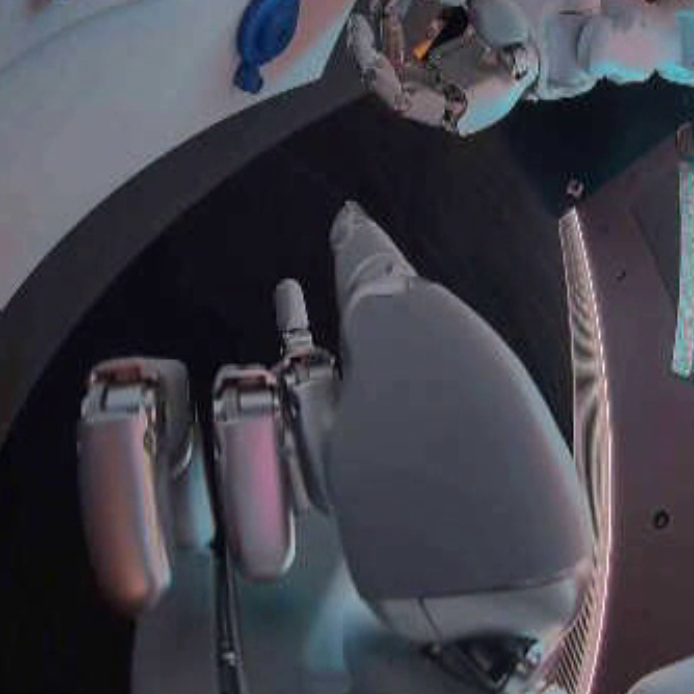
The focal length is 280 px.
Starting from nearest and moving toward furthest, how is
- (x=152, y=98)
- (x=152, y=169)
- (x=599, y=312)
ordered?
(x=152, y=98), (x=152, y=169), (x=599, y=312)

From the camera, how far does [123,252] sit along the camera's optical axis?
0.212 meters

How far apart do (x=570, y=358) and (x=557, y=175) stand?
63.06 inches

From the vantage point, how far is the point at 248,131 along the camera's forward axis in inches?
11.55

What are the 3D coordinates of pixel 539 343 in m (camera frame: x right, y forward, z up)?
(1.188, 1.475, 0.010)

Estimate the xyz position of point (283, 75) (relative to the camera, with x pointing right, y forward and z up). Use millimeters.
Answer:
(-73, 243, 233)

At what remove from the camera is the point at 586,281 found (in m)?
1.870

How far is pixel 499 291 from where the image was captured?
1.300m

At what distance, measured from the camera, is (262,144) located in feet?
1.079

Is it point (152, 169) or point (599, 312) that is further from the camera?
point (599, 312)

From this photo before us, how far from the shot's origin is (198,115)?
0.182 meters

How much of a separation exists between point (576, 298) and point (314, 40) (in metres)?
2.662

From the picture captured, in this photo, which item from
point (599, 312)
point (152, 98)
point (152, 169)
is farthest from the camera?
point (599, 312)

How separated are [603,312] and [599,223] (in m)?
0.858

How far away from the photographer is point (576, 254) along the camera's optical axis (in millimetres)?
2071

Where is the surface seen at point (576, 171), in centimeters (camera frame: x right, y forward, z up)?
(232.3, 201.8, 144.4)

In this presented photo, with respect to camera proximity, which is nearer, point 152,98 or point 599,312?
point 152,98

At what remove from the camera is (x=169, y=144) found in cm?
17.5

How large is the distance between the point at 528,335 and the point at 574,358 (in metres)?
0.824

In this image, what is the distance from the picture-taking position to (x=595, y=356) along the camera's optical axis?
62.75 inches

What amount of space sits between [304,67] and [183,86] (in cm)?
17.5

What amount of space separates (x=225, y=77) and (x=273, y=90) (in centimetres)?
8.9
